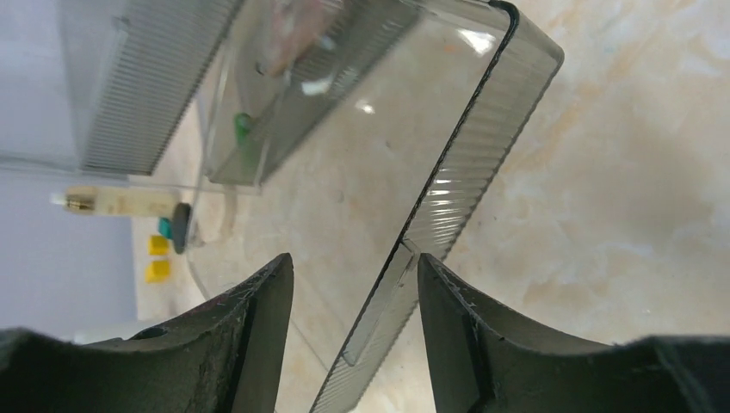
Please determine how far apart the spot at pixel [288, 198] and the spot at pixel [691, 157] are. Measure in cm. 29.5 centimeters.
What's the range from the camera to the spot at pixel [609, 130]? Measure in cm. 16.9 centimeters.
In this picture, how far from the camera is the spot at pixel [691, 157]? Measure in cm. 14.8 centimeters.
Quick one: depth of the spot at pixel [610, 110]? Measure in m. 0.169 meters.
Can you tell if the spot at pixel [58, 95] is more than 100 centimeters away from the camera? No.
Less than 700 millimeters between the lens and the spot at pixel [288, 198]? Yes.
